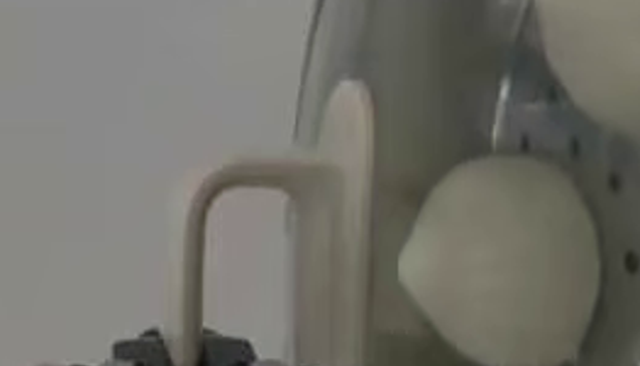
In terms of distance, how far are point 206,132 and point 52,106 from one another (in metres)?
0.094

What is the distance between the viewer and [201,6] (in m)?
0.472

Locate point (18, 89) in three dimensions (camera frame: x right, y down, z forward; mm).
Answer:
(-176, -55, 448)

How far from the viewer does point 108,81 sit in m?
0.463

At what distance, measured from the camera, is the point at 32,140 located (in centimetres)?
45.5

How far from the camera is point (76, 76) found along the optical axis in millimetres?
457

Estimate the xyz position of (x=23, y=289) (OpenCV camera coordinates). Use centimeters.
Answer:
(-18.0, 6.5, 46.8)

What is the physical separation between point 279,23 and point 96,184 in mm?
147

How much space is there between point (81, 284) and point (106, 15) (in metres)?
0.164

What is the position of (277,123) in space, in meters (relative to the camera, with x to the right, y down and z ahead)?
(-0.028, -0.037, 0.498)

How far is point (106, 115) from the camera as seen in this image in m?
0.465

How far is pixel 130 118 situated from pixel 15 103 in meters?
0.069

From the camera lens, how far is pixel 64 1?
1.468 feet

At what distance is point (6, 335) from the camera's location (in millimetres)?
469

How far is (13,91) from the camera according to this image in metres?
0.447

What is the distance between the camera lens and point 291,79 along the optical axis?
0.495 m
